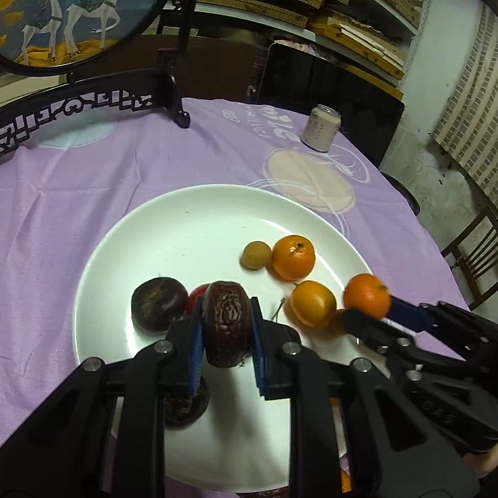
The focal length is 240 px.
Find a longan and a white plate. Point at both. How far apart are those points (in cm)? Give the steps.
Longan: pixel (256, 256), depth ≈ 19.8 cm
White plate: pixel (187, 221), depth ≈ 21.5 cm
Difference across the image ≈ 6.8 cm
Depth difference = 21.5 − 19.8 = 1.7 cm
Straight-line distance = √(difference across the image² + depth difference²) = √(6.8² + 1.7²) = 7.0 cm
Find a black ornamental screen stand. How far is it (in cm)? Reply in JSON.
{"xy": [73, 107], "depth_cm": 27.7}
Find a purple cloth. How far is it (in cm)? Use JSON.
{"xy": [34, 248], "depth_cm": 17.3}
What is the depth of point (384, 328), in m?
0.110
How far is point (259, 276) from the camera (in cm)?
20.7
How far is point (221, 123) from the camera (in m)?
0.407
